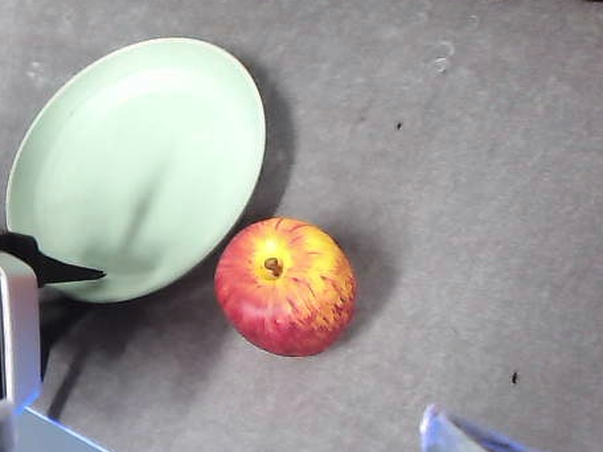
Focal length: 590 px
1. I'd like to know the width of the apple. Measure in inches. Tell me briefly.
It measures about 3 in.
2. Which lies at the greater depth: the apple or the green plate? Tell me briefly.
The green plate is further away.
